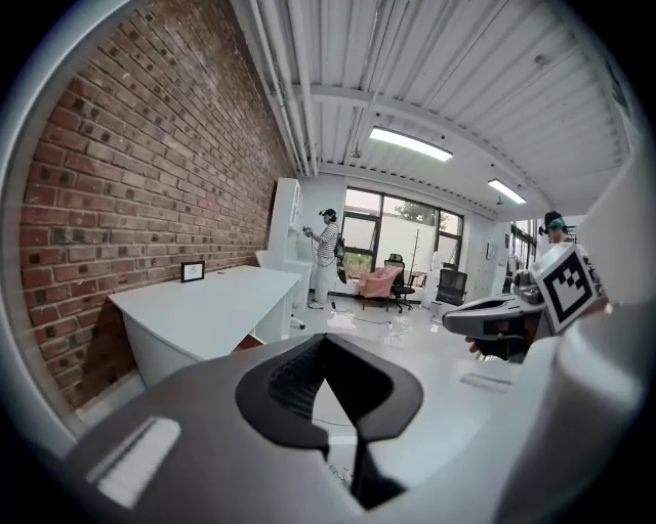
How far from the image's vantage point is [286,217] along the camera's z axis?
1.989m

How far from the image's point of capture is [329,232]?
238.5 centimetres

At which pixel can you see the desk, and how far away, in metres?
[205, 307], 0.502 metres

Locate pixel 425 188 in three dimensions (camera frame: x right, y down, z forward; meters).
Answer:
(2.536, -1.839, 3.280)

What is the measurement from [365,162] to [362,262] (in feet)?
7.504

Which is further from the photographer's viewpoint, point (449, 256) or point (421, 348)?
point (449, 256)

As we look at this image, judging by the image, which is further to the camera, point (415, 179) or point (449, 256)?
point (449, 256)

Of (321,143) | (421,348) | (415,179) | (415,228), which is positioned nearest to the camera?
(421,348)

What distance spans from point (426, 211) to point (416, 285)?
2.037 metres

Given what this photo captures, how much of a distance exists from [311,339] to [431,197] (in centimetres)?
478.0

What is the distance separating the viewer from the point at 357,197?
3.561m

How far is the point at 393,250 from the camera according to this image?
369.2 cm

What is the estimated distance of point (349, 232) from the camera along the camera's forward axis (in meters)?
3.646

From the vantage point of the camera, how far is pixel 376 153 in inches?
99.03

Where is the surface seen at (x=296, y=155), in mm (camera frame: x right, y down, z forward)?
(-470, -1820, 2311)

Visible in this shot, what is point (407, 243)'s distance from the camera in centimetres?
370.7

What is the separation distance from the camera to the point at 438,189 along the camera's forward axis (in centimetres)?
330.0

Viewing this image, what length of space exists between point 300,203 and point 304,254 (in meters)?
1.070
